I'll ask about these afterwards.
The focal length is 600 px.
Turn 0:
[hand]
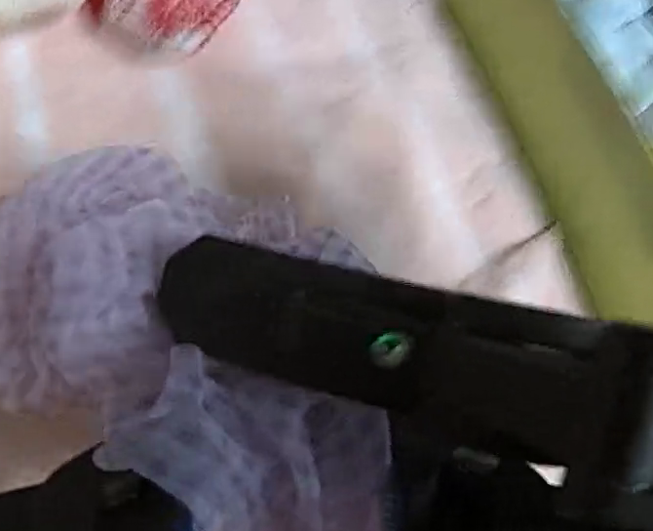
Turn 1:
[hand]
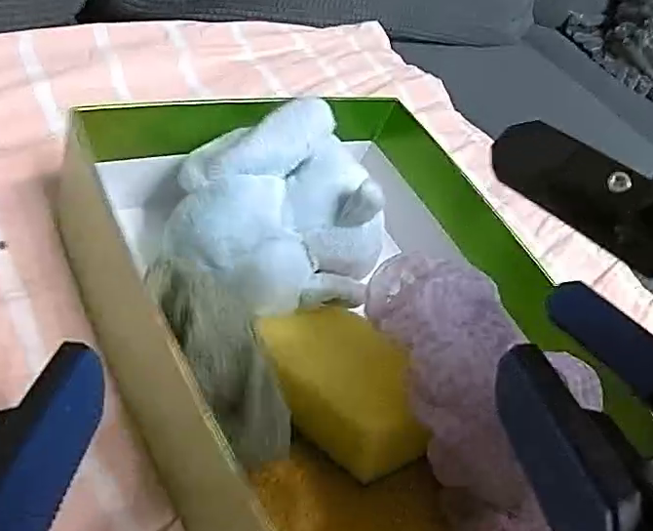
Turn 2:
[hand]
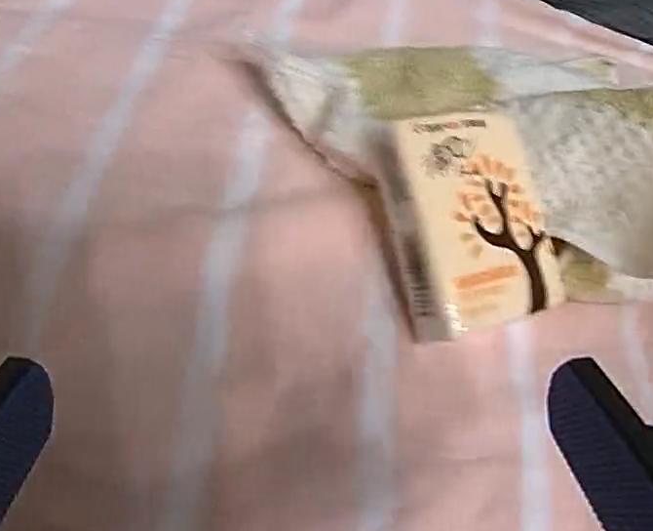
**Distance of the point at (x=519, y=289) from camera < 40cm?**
Yes

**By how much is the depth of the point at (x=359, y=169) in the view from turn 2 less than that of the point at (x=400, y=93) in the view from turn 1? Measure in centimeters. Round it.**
25cm

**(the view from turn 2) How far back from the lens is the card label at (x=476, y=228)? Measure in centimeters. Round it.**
18cm

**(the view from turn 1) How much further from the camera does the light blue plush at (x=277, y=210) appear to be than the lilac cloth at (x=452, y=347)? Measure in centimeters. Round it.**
5cm

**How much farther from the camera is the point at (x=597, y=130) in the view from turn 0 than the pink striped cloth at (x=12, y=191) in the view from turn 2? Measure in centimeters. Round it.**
8cm

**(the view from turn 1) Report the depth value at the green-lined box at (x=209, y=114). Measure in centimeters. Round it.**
28cm

